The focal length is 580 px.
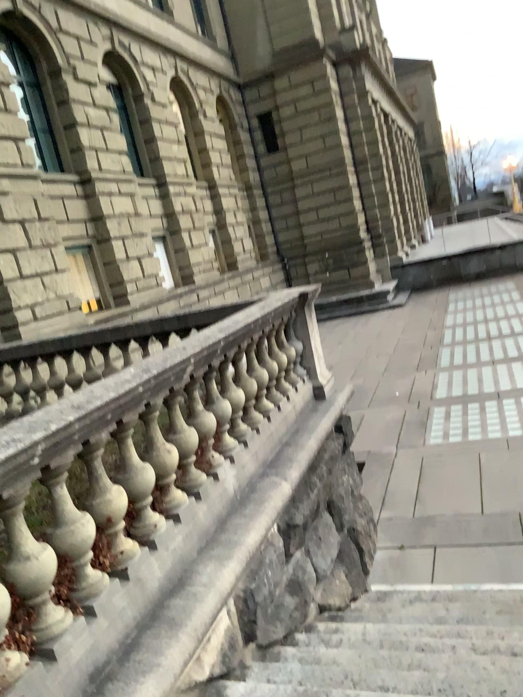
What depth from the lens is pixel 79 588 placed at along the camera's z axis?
8.02 feet

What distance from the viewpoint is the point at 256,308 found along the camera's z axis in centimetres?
459

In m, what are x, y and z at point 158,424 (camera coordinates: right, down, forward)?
(-0.56, 0.46, 3.18)

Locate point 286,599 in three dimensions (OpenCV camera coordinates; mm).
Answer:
(163, 1628, 3646)

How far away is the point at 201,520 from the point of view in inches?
130

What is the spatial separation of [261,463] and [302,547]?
0.64 meters

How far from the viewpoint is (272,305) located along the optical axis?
15.6 ft

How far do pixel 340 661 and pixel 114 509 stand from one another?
4.99 feet

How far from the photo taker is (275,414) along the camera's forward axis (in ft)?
15.5

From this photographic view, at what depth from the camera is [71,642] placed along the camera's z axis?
2291 millimetres

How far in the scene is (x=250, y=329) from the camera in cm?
435

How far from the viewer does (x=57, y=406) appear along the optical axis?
7.89 ft

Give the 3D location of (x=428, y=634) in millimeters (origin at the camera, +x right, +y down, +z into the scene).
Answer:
(1009, 1768, 3482)

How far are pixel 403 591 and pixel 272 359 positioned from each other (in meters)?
2.16

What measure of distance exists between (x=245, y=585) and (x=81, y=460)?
1283 millimetres

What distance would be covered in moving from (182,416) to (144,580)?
99 cm

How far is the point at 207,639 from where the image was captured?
9.04 feet

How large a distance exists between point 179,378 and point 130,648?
1.43 m
